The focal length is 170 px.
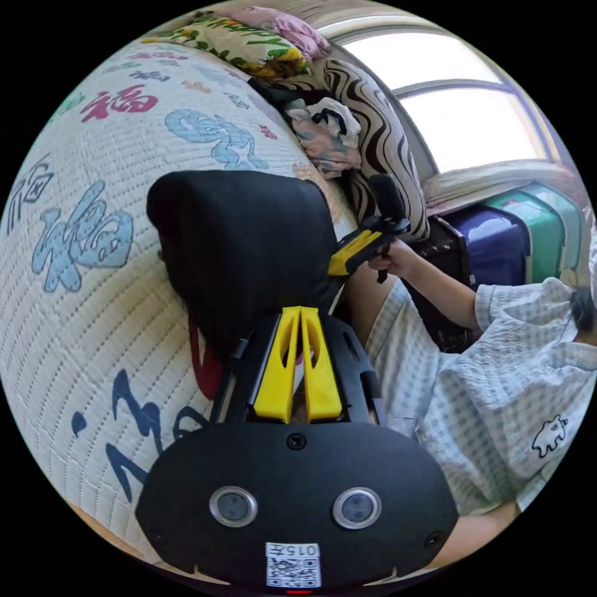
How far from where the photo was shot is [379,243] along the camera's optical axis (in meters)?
0.20

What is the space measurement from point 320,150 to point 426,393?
630mm

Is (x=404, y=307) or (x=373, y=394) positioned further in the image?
(x=404, y=307)

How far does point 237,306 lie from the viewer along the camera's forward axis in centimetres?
9.7

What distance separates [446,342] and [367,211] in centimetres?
66.3

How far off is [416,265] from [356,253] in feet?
0.57

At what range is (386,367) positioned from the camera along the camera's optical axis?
29.9 cm

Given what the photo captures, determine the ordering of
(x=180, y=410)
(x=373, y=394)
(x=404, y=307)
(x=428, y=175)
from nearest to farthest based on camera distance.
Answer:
(x=373, y=394) < (x=180, y=410) < (x=404, y=307) < (x=428, y=175)

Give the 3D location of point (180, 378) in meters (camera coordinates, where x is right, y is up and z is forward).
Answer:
(-0.081, -0.050, 0.094)

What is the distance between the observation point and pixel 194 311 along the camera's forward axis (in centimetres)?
10.8

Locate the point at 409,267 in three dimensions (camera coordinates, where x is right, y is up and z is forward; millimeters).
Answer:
(201, 68, 285)

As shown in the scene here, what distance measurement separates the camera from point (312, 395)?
66 mm

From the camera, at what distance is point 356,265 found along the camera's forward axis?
0.633ft

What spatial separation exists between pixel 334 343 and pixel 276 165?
29.3 centimetres

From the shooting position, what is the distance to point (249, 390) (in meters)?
0.07

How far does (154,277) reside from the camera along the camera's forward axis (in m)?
0.09

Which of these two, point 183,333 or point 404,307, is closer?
point 183,333

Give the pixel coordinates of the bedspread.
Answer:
(74,260)
